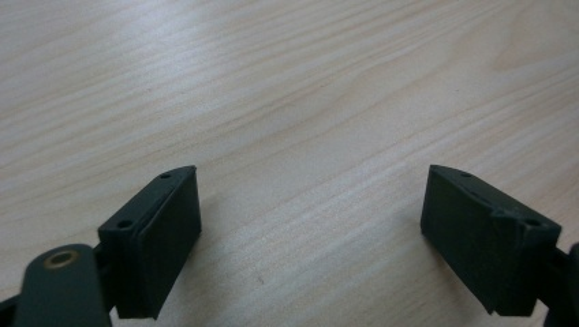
Q1. Estimate how far the spot at pixel (78,194) lies from the spot at pixel (318,254) in the physical scene.
A1. 91 mm.

Q2. Estimate how far the spot at pixel (114,188) lies from the spot at pixel (234,102) in the physical scene.
A2. 59 mm.

Q3. Estimate how far the spot at pixel (66,63) lies from the spot at pixel (317,297) in the physical scene.
A3. 154 mm.

Q4. Camera distance of the spot at pixel (234,102)?
A4. 130 mm.

